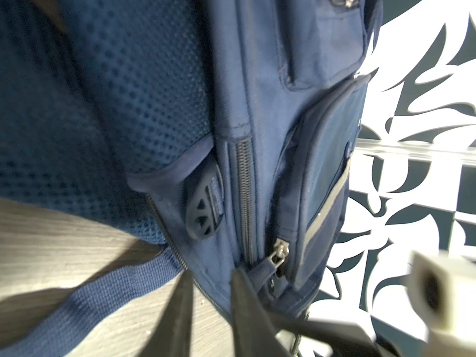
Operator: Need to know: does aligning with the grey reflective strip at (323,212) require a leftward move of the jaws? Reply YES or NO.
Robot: NO
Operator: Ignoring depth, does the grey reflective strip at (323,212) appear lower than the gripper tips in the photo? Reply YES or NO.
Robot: NO.
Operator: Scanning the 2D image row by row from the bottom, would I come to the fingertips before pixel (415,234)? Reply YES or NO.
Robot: YES.
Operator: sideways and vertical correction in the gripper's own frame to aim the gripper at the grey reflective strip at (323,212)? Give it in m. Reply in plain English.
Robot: In the tool frame, pointing the fingers straight at the grey reflective strip at (323,212) calls for a shift of 0.105 m right and 0.029 m down.
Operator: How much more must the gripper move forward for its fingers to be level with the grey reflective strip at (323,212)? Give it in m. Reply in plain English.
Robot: Counting only the direction the gripper points, the grey reflective strip at (323,212) is ahead of the jaw tips by 0.086 m.
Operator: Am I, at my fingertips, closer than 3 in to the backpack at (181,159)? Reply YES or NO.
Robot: YES
